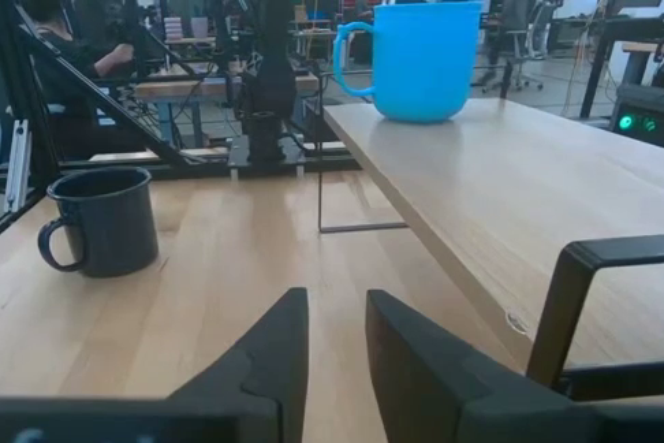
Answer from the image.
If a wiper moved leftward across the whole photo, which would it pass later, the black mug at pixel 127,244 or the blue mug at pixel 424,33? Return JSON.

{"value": "the black mug"}

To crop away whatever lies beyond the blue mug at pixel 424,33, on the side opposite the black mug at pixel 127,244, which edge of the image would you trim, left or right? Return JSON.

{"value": "right"}

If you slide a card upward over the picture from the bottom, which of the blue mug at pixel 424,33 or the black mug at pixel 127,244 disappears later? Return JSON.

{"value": "the blue mug"}

